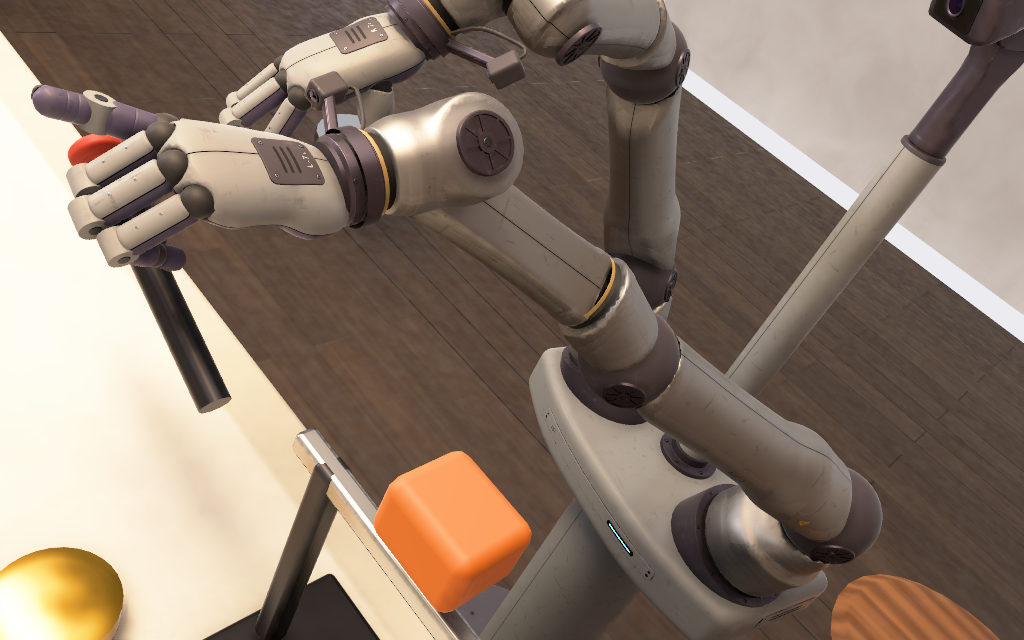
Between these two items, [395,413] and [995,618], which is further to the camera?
[995,618]

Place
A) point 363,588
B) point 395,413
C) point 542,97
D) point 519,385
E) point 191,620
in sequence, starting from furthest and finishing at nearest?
point 542,97
point 519,385
point 395,413
point 363,588
point 191,620

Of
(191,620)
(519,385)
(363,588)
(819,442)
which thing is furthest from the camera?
(519,385)

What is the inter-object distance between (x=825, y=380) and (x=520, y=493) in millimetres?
1534

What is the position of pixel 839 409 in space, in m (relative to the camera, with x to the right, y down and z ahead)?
(1.179, 0.322, 3.057)

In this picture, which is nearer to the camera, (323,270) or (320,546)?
(320,546)

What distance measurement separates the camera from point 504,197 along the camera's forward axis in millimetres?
671

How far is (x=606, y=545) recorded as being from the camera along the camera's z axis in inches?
45.19

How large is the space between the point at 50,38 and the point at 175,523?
2.874 meters

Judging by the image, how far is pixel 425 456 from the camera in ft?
7.056

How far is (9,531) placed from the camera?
1.899 ft

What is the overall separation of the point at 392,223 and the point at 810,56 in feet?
10.273

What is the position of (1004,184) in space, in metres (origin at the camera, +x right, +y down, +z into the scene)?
(2.517, -0.692, 4.338)

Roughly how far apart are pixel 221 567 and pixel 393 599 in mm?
130

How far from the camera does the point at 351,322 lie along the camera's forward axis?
2.420 meters

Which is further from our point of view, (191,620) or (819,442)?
(819,442)

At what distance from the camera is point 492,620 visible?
152.3cm

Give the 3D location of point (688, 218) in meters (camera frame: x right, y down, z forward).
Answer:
(0.782, -0.450, 3.762)

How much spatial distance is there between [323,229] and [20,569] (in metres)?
0.293

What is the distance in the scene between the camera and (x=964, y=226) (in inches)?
177.53

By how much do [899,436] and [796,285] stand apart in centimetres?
233.2

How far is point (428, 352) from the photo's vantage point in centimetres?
244.8

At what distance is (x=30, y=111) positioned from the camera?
92.4 centimetres
